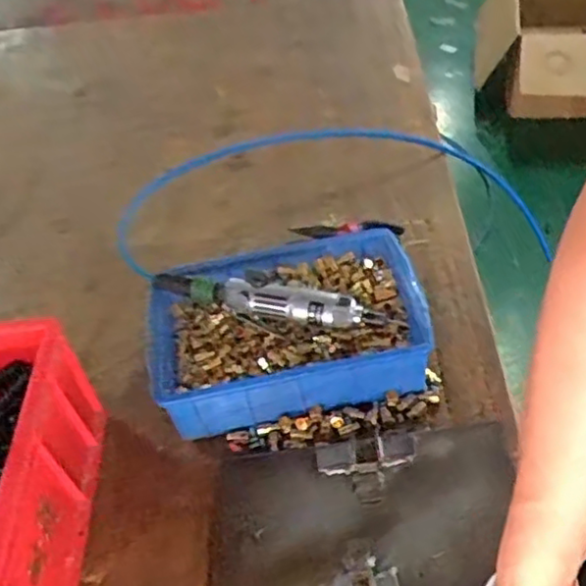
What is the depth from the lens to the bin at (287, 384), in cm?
73.8
